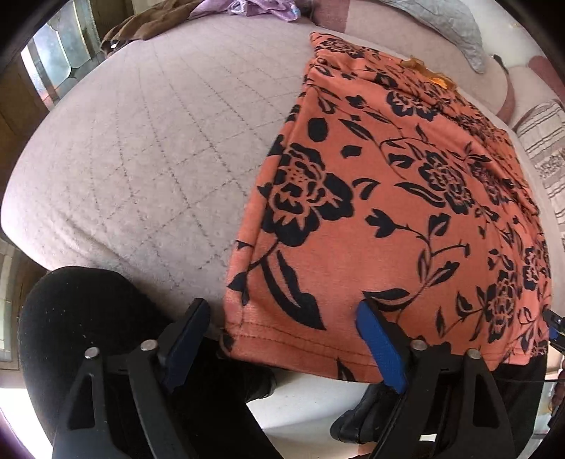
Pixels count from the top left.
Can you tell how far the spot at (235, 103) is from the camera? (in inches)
About 6.4 inches
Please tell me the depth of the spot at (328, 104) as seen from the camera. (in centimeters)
About 16.6 centimeters
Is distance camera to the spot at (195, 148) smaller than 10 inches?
Yes
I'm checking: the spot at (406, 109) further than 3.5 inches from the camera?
Yes
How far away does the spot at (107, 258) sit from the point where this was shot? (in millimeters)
About 106 millimeters
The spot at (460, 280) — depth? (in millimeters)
About 120 millimeters
